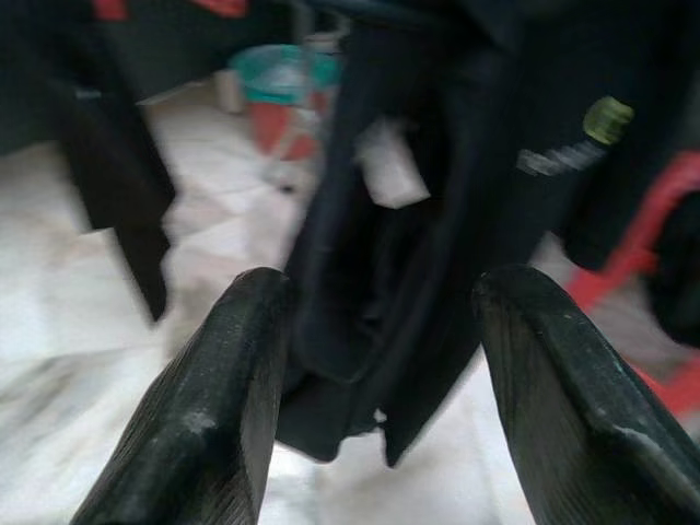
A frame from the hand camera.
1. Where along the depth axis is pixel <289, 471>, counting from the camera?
819 mm.
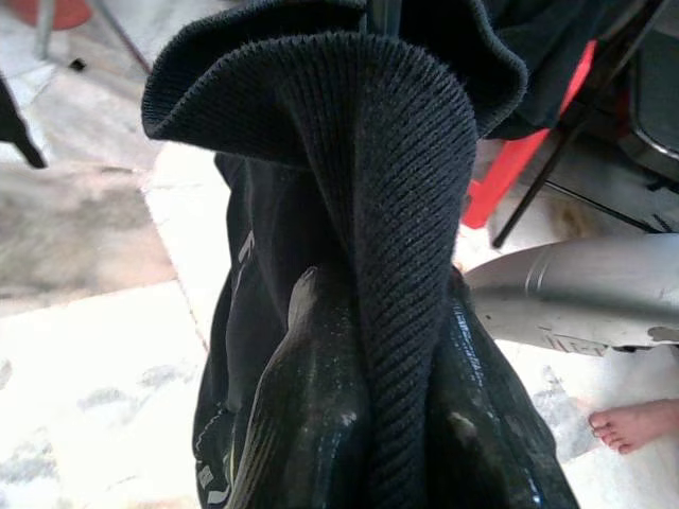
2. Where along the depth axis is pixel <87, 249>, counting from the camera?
849 mm.
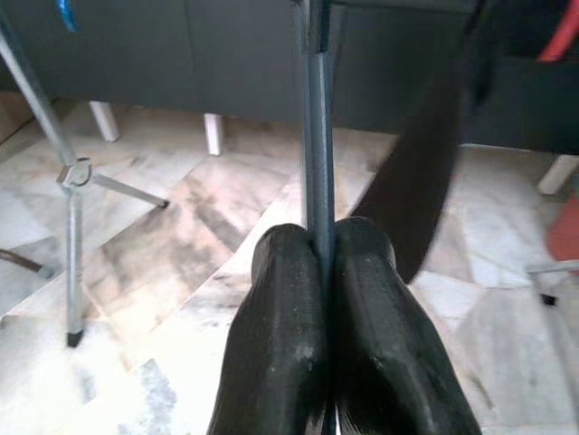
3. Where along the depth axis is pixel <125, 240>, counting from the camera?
970 mm.
